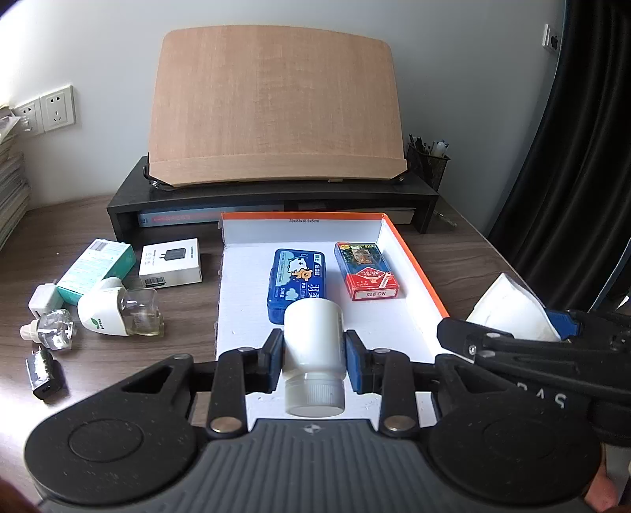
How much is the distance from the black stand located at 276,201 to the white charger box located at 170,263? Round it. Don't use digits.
Sixteen centimetres.
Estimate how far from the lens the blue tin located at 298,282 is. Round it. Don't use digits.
Thirty-one centimetres.
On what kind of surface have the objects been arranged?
The objects are arranged on a brown wood-grain desk.
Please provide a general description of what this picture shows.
The picture shows a black robotic gripper at a white bottle above an orange-rimmed tray, with small boxes and bottles around it on a desk and a wooden board standing on a black riser behind.
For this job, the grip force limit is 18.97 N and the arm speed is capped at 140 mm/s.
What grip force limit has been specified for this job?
The specified grip force limit is 18.97 N.
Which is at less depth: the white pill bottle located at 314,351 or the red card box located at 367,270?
The white pill bottle.
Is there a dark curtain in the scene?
Yes, on the right side.
